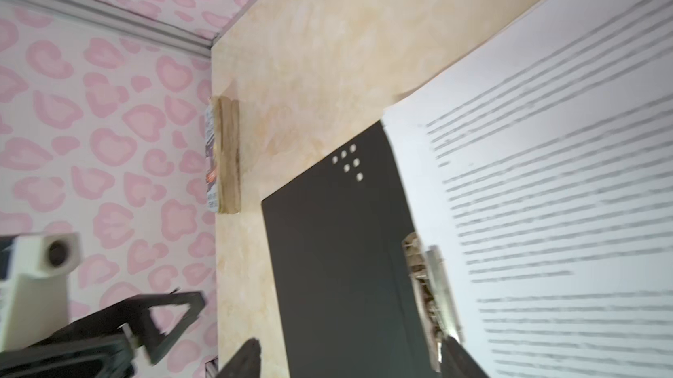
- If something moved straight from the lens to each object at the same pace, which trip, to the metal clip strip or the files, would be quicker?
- The files.
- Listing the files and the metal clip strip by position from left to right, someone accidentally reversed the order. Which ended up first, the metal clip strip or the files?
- The files.
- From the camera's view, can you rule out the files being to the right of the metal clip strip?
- No.
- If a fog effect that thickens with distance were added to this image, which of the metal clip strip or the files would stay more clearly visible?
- The files.
